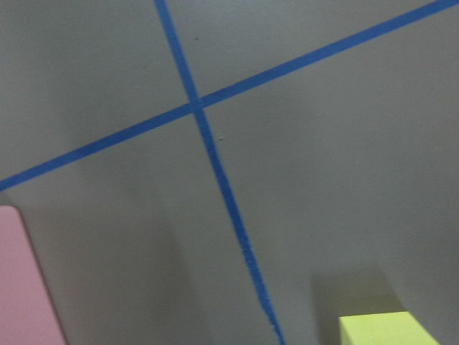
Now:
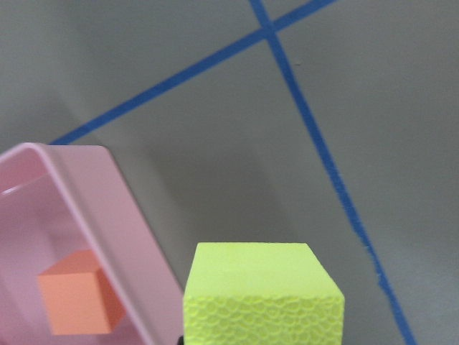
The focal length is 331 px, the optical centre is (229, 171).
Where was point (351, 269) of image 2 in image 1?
out of view
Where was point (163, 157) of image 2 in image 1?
[78, 220]
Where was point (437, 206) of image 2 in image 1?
[350, 288]
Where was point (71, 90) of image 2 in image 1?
out of view
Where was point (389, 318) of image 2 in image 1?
out of view
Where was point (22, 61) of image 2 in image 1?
out of view
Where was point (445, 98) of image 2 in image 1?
[356, 181]
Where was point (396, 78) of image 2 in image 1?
[311, 158]
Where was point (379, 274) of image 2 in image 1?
out of view
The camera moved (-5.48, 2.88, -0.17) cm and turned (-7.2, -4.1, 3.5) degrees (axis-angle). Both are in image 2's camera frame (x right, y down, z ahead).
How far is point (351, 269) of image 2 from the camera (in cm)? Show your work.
Match in image 1: out of view, so can't triangulate
Depth by eye: about 33.1 cm
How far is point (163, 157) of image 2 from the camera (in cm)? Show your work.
Match in image 1: (78, 220)
Lens distortion: small
Without the rotation = (78, 220) rotated by (7.2, 4.1, -3.5) degrees = (109, 185)
Disparity in x = 109 - 163 = -54 px
Pixels from centre = 109 - 229 = -120 px
Depth = (focal length * move right - pixels from centre * move ahead) / disparity = (331 * (-5.48) - (-120) * (-0.17)) / (-54) = (-1813.88 - 20.4) / (-54) = -1834.28 / (-54) = 34.0 cm
